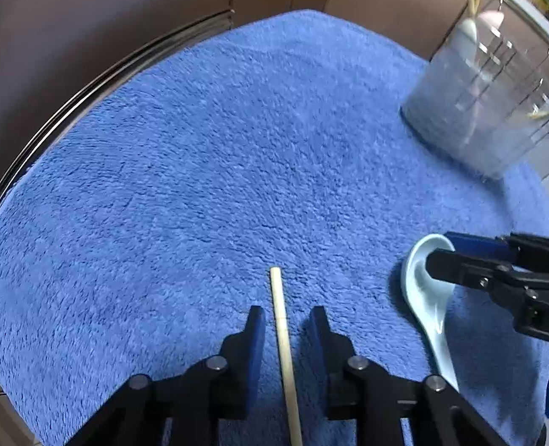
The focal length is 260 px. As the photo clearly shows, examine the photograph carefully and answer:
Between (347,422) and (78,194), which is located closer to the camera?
(347,422)

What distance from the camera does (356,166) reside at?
0.18 m

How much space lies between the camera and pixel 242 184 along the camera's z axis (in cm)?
15.7

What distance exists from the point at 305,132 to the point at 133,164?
0.12 meters

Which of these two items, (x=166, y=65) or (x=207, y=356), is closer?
(x=207, y=356)

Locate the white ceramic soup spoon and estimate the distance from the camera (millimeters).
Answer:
(427,295), 134 millimeters

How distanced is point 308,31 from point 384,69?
0.368 feet

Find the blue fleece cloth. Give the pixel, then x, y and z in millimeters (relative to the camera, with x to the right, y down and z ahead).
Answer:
(216,164), at (-37, -38, 161)

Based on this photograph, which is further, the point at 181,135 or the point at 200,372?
the point at 181,135

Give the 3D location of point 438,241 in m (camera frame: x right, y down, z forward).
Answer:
(0.098, 0.009, 0.133)

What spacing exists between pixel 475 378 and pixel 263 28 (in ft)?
1.38

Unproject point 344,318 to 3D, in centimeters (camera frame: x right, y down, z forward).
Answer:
(3.8, 5.2, 13.1)

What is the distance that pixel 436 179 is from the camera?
0.628 ft

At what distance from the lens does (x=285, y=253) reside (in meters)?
0.14

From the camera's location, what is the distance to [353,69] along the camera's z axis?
0.24 metres

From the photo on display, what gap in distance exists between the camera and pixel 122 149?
0.16 meters

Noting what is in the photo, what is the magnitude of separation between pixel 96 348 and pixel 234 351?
0.09 metres

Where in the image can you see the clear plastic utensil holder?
(482,100)

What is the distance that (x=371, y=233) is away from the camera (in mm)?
157

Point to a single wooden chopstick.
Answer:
(288,367)

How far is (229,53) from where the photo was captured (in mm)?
222
